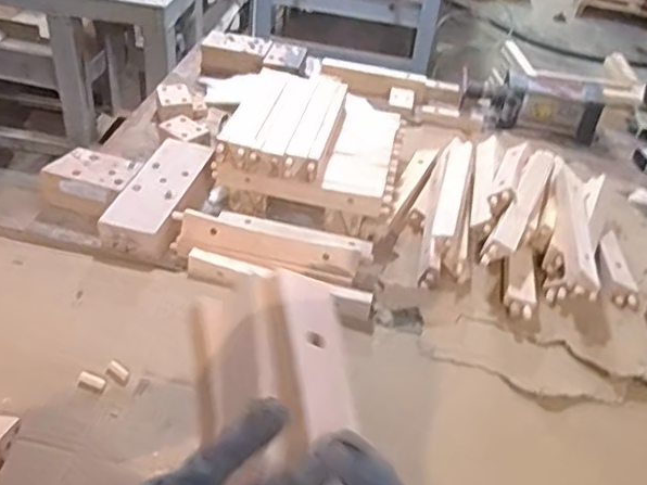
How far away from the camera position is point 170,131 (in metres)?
1.103

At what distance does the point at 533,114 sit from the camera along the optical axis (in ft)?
4.154

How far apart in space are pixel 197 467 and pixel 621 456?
611 mm

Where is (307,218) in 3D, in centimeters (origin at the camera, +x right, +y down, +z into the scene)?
(-2.5, -3.9, 103.3)

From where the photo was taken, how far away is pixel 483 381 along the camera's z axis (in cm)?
79.8

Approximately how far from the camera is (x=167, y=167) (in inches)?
38.85

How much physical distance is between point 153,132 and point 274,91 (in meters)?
0.221

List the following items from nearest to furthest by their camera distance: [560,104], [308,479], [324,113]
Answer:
[308,479], [324,113], [560,104]

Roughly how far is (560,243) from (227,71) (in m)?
0.783

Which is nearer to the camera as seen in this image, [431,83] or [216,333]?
[216,333]

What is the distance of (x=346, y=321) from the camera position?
33.50 inches

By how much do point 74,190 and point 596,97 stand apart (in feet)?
3.136

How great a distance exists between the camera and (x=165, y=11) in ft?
6.218

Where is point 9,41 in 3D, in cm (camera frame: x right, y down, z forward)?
(-109.6, -70.2, 223.1)

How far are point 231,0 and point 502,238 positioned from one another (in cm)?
221.0

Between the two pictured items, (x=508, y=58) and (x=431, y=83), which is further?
(x=508, y=58)

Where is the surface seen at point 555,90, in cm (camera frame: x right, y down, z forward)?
(45.1, -29.6, 125.2)

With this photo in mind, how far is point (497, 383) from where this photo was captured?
79.7 cm

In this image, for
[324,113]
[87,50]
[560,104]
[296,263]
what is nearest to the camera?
[296,263]

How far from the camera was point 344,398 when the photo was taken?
363 millimetres

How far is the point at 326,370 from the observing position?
0.364 m

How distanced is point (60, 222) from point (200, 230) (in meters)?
0.225
